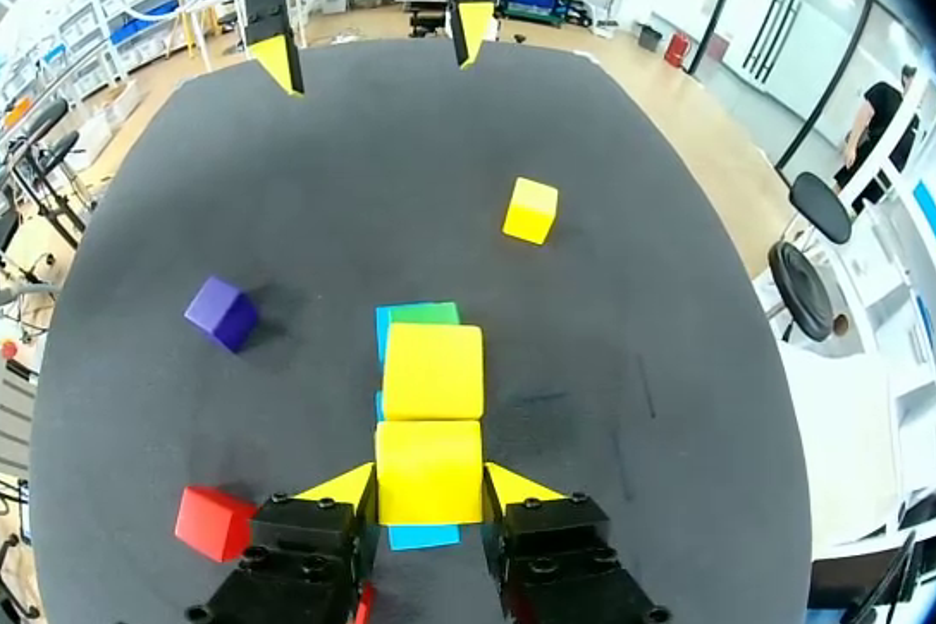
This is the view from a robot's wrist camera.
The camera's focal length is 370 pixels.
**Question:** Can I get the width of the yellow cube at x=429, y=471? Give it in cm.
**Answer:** 2.8 cm

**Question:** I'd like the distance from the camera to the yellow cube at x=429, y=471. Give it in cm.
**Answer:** 9.0 cm

